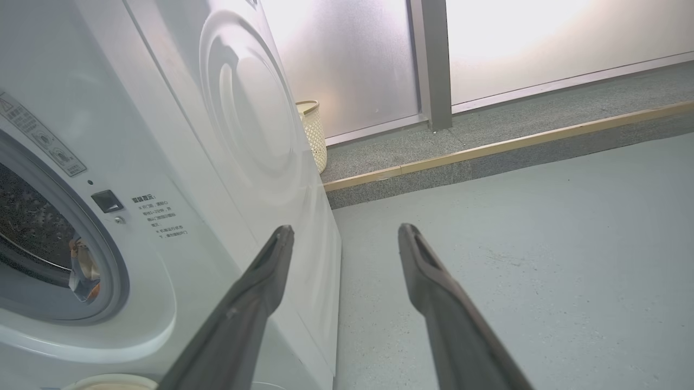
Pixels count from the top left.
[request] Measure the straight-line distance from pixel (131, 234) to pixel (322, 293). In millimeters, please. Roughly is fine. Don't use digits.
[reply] Three hundred ninety-one millimetres.
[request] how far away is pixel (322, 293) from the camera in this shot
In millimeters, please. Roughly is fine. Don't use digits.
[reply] Five hundred ninety millimetres.
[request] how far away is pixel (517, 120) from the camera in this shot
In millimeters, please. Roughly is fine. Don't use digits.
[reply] One thousand sixty-four millimetres.
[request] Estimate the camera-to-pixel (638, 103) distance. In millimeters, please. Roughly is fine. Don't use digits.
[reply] Nine hundred thirty-seven millimetres.
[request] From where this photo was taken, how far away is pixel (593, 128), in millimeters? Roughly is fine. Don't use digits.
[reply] Nine hundred twenty millimetres.
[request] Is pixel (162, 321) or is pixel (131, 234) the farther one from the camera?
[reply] Pixel (162, 321).
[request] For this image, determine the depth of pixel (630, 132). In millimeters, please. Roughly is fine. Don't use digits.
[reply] Nine hundred twenty-three millimetres.
